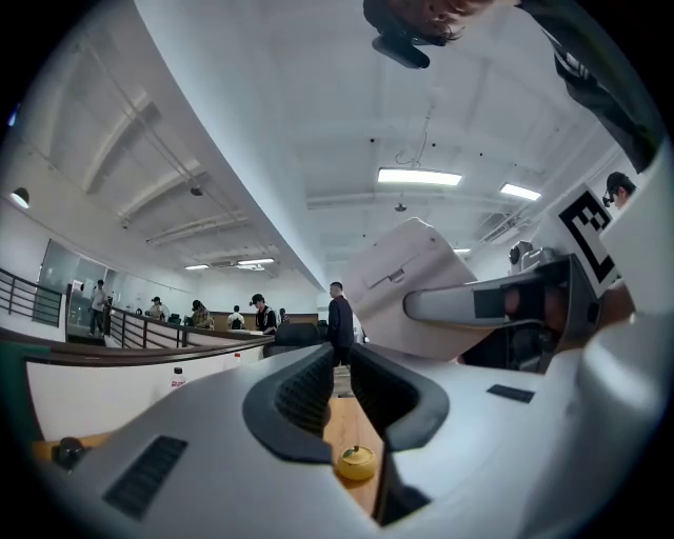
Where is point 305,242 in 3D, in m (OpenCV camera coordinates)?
(-0.567, -0.478, 2.865)

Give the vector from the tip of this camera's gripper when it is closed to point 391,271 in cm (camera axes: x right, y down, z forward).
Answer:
(4.2, -5.1, 3.3)

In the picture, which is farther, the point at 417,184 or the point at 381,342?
the point at 417,184

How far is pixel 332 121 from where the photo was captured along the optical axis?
5.427 feet

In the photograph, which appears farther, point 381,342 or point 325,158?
point 325,158

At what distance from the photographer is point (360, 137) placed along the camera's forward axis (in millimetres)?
1876

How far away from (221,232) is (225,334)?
2952 mm

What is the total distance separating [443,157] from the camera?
2.07 metres

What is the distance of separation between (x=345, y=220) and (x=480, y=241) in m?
4.24

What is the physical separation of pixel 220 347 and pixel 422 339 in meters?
1.02

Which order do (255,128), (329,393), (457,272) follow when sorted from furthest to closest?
1. (255,128)
2. (457,272)
3. (329,393)

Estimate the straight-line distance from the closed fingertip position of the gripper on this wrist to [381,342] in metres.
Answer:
0.05

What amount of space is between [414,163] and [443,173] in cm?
87.4

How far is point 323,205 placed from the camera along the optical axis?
296.7cm

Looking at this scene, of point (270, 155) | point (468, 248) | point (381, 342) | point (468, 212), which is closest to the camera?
point (381, 342)

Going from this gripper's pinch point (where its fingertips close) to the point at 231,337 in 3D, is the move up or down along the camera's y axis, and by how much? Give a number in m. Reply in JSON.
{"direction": "down", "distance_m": 0.725}

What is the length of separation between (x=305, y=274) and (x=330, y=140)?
239.6cm

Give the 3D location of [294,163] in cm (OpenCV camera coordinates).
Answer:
(-65.8, -163.2, 216.0)

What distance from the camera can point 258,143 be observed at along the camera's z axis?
1188 millimetres

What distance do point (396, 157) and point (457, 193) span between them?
5.844 feet

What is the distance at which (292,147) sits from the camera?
6.461 feet

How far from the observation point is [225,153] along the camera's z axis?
782mm

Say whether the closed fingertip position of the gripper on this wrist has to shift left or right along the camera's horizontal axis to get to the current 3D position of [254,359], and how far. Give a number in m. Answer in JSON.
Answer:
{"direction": "left", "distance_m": 0.577}

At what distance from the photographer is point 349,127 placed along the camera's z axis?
1741mm

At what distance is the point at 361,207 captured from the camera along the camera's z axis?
3066 millimetres

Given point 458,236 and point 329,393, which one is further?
point 458,236

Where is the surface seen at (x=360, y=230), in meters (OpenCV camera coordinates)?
(0.605, -0.978, 3.924)
